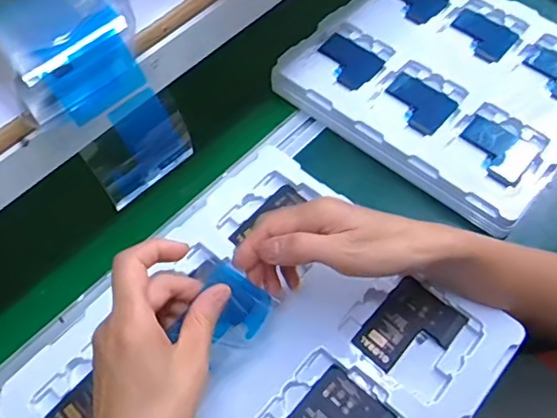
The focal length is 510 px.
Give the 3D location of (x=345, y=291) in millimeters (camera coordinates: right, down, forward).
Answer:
(55, 68, 423)

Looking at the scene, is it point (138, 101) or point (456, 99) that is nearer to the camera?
point (138, 101)

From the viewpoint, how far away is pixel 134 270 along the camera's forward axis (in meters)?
0.29

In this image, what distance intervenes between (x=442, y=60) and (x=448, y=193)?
179 millimetres

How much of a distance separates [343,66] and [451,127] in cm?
14.5

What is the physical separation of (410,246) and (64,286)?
385 millimetres

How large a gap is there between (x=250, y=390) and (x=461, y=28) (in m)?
0.50

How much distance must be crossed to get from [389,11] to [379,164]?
0.685ft

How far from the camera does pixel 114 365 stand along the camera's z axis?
274mm

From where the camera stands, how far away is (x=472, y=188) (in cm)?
51.4

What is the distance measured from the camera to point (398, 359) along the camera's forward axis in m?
0.41

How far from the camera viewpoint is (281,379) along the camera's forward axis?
0.40 meters

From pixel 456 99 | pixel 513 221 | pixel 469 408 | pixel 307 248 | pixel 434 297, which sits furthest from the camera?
pixel 456 99

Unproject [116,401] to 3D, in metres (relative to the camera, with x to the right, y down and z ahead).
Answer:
(-0.086, 0.102, 0.272)

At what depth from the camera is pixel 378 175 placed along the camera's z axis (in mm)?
585

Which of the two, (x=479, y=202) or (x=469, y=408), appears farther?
(x=479, y=202)

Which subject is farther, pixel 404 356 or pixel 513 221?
pixel 513 221

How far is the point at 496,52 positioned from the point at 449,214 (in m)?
0.21

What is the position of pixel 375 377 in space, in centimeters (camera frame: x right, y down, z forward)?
(7.4, 13.0, 39.3)

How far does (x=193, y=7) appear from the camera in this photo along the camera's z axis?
1.236 feet

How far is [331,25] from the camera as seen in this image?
63.5 centimetres

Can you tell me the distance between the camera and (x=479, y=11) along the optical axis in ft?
2.08

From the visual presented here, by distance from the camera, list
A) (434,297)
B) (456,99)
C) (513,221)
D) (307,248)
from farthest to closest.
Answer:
1. (456,99)
2. (513,221)
3. (434,297)
4. (307,248)
